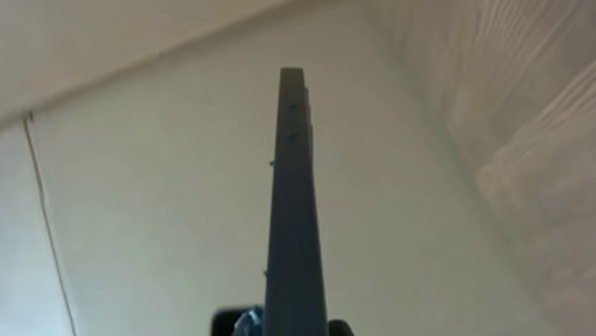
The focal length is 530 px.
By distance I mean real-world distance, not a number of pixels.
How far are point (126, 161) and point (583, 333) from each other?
2.466ft

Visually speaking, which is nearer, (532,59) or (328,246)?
(532,59)

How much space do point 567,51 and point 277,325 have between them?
1.422 feet

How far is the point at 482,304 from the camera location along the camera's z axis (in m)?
0.80

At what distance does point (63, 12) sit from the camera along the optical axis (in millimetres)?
720

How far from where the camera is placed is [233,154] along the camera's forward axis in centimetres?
90.9

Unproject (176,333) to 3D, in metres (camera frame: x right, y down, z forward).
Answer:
(-0.194, 0.264, 0.860)

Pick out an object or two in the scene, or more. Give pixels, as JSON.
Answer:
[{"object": "phone", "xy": [295, 218]}]

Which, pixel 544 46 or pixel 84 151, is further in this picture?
pixel 84 151

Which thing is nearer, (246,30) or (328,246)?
(328,246)

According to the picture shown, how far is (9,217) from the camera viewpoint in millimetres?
955

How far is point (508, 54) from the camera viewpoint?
531mm

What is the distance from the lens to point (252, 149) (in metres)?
0.91

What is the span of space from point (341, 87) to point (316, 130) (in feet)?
0.28

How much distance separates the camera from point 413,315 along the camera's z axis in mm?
812

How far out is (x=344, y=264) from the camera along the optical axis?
84.3 centimetres

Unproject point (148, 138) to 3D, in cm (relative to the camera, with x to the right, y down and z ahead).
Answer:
(-26.2, -5.2, 94.0)

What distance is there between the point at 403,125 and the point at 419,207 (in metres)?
0.14
